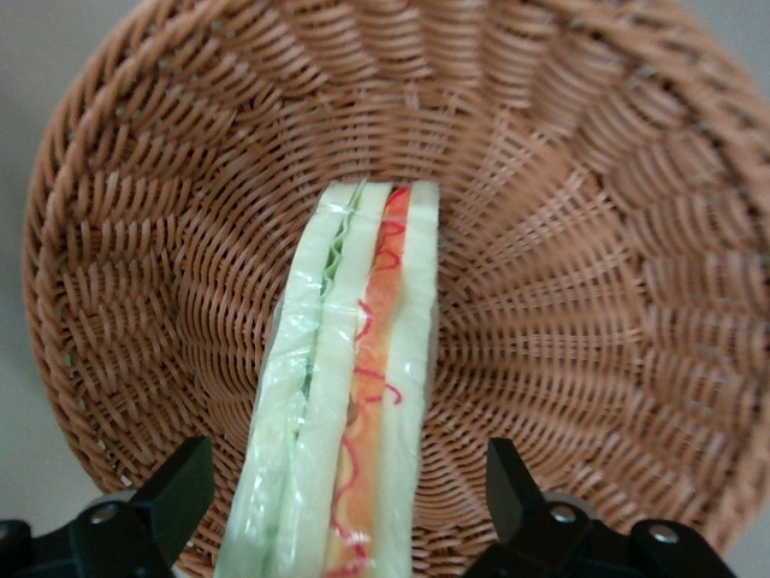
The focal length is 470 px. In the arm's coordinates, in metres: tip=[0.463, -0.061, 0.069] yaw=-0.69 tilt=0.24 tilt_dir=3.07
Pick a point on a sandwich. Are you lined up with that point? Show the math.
Sandwich: pixel (349, 397)
Spot straight below the gripper: (353, 444)
Offset right in the image ≈ 0.006 m
Offset up in the image ≈ 0.032 m
Image right, in the arm's axes = (cos(yaw), sin(yaw)) = (cos(-0.69), sin(-0.69)) = (0.771, -0.637)
Image up, in the arm's axes = (-sin(yaw), cos(yaw)) = (0.637, 0.771)
Move = offset right × image right + offset up × image up = 0.006 × (0.771, -0.637) + 0.032 × (0.637, 0.771) = (0.025, 0.021) m
Target = tip + move = (0.463, -0.061) + (0.025, 0.021) = (0.488, -0.040) m
Length of the move = √(0.025² + 0.021²) = 0.033 m
Lined up (within 0.02 m)? 0.033 ≥ 0.02, so no
